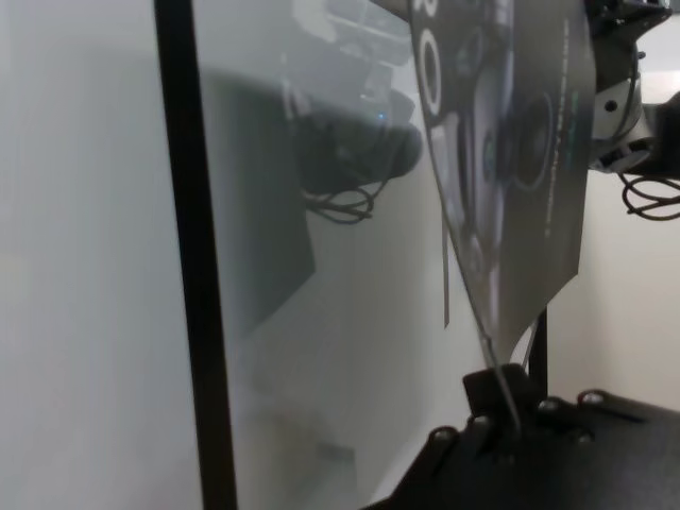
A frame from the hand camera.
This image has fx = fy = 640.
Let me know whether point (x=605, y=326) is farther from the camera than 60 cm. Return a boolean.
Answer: true
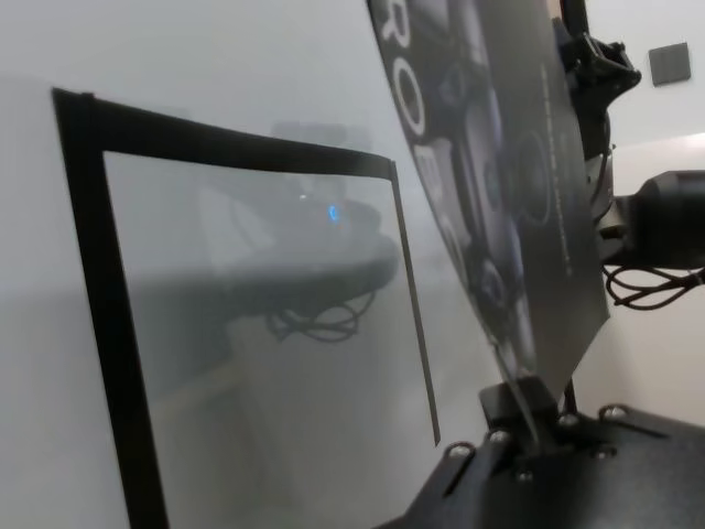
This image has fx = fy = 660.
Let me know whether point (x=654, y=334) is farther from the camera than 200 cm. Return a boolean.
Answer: false
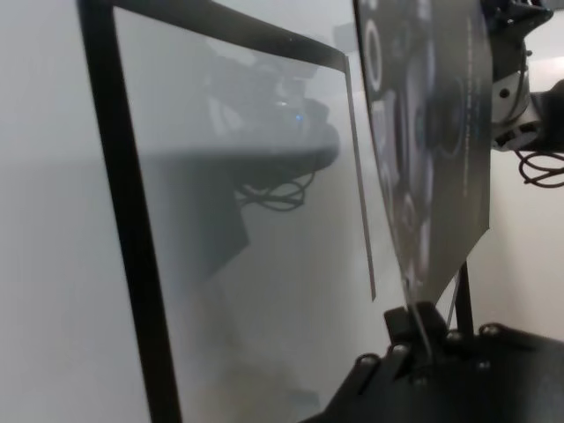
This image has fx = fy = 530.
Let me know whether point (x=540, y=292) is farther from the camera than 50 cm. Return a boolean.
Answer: true
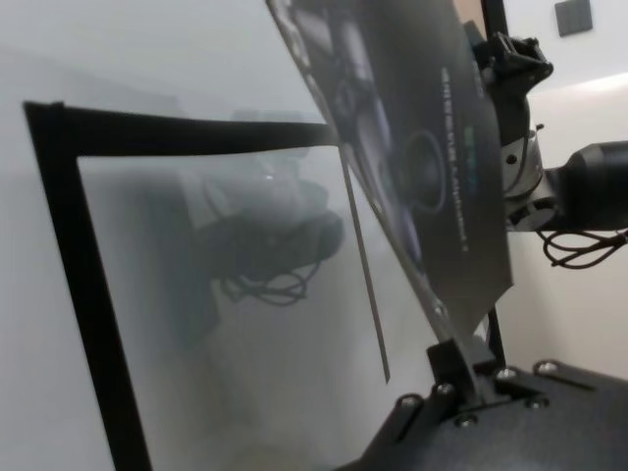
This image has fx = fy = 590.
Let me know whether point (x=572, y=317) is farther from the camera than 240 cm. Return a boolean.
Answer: false
